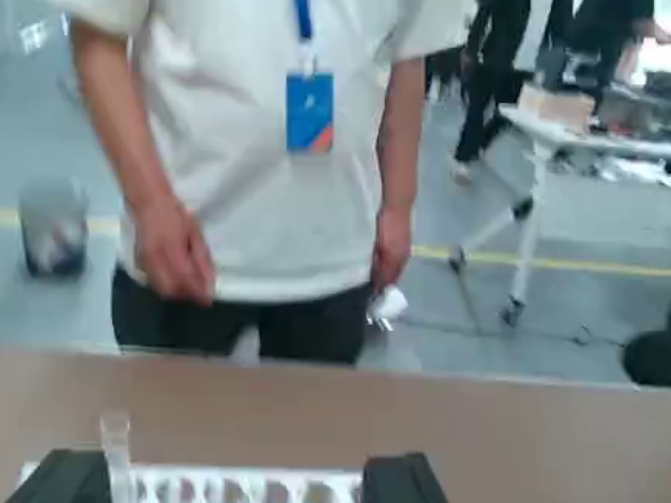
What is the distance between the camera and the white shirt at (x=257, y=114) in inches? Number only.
25.3
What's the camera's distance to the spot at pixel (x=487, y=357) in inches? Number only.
84.4
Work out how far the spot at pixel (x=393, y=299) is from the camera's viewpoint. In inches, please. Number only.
84.6
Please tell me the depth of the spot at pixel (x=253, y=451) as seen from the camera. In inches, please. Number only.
19.7
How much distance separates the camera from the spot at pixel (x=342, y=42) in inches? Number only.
25.4
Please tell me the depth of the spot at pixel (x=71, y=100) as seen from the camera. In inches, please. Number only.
171.1
